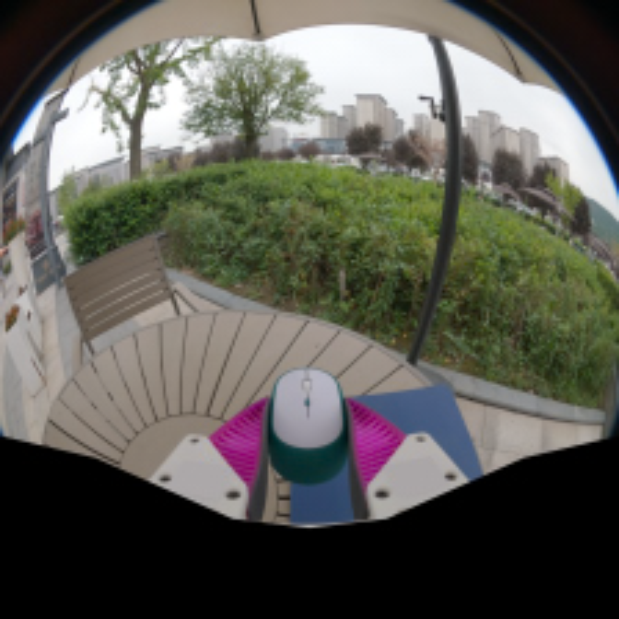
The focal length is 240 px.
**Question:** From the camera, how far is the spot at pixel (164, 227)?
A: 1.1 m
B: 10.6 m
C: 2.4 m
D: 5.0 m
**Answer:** C: 2.4 m

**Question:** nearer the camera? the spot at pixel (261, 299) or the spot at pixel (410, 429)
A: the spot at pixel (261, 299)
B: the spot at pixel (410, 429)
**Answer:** B: the spot at pixel (410, 429)

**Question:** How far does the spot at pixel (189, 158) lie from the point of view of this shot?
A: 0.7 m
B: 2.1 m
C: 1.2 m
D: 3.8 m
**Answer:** D: 3.8 m

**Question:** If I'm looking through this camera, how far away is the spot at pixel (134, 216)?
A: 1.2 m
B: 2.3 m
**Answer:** B: 2.3 m

